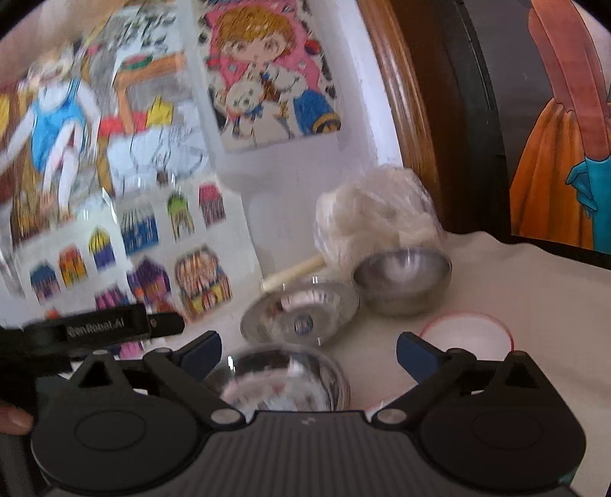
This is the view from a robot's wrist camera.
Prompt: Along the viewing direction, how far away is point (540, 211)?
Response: ~51.5 cm.

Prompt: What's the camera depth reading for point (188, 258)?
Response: ~39.6 cm.

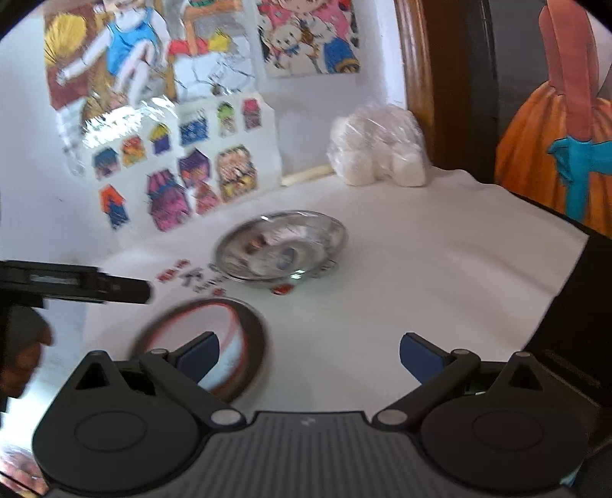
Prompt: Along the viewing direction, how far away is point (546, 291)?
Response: ~23.9 cm.

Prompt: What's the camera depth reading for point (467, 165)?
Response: ~73.8 cm.

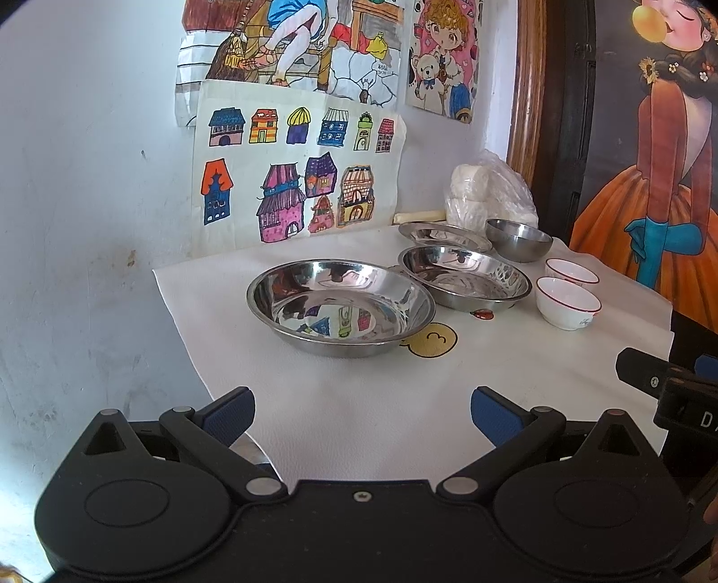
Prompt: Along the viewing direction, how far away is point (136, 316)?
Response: ~35.8 cm.

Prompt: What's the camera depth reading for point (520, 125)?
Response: ~67.1 cm.

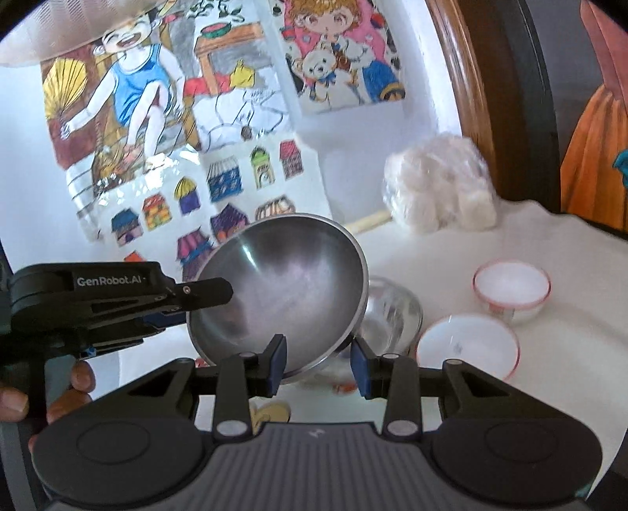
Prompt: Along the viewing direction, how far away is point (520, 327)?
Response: ~24.3 cm.

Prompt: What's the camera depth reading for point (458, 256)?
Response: ~39.1 cm.

